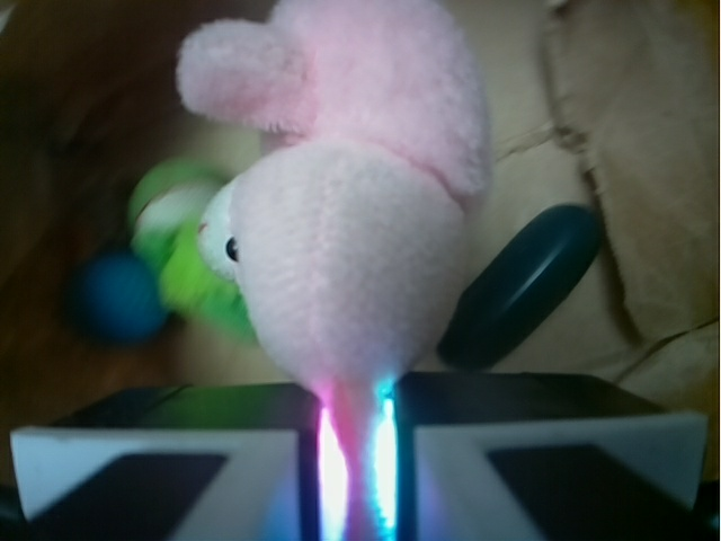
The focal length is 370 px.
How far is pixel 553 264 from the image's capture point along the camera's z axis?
116mm

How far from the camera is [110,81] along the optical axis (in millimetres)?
145

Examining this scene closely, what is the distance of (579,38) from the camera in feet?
0.409

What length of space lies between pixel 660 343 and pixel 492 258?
0.071 metres

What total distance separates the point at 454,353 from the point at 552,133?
8.8 cm

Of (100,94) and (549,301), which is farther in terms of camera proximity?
(100,94)

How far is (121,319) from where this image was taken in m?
0.138

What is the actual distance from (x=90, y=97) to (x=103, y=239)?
2.32 inches

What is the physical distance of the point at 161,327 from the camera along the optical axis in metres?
0.163

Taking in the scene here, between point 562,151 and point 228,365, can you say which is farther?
point 228,365

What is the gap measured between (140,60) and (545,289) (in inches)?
6.96

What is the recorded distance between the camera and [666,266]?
0.127 metres

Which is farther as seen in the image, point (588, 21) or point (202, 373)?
point (202, 373)

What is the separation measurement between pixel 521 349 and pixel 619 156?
0.080 meters

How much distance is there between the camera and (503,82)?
13.3cm

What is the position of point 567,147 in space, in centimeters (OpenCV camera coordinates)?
(8.2, -4.7, 13.2)

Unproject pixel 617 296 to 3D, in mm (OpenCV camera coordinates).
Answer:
(103, 8, 133)

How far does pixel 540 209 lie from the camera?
13.5 centimetres

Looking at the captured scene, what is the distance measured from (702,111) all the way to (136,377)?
256mm

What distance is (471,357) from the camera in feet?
0.415

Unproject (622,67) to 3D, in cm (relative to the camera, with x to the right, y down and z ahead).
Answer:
(10.3, -7.7, 12.5)
